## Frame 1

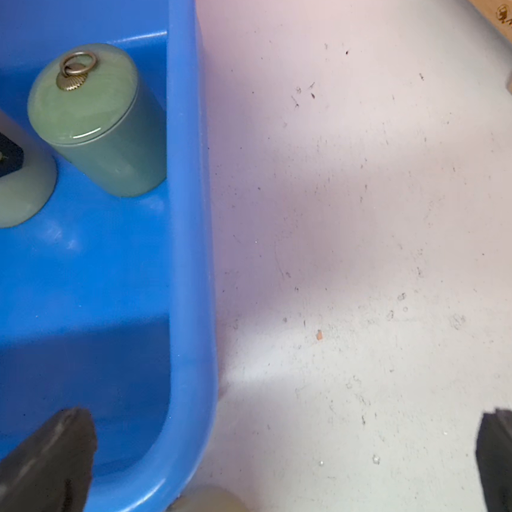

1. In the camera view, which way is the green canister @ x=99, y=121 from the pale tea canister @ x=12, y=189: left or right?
right
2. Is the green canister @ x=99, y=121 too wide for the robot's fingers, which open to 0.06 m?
Yes.
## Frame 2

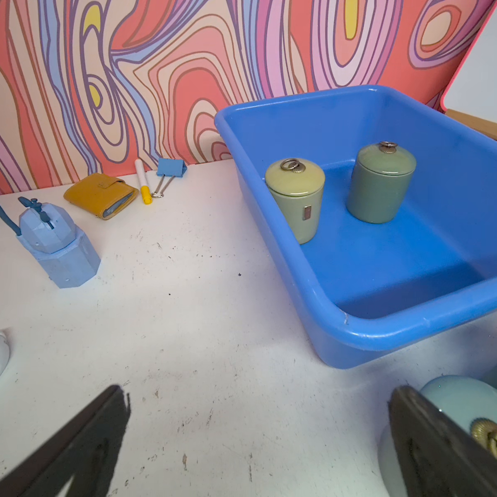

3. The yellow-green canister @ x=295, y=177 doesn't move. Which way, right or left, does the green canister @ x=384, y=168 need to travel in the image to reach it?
left
